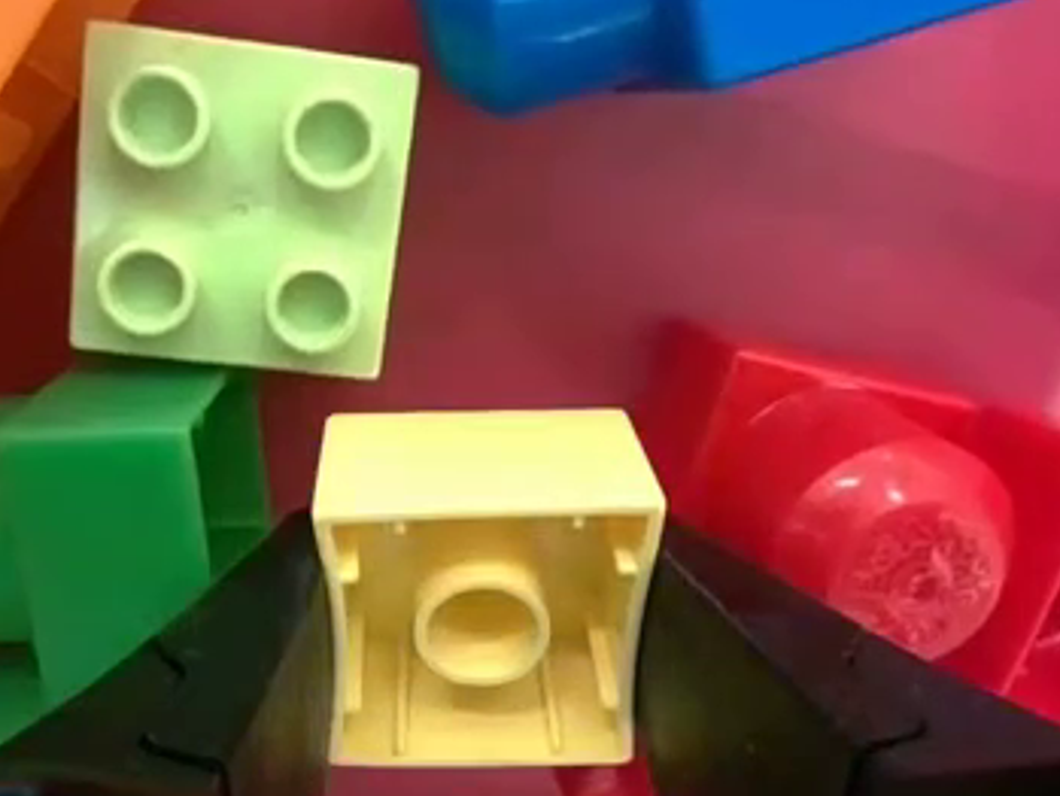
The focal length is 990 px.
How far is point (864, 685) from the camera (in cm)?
6.7
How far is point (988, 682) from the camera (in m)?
0.102
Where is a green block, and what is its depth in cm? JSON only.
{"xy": [244, 135], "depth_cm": 9.6}
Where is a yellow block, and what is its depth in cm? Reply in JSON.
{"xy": [487, 511], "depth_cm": 9.1}
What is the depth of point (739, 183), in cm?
12.3
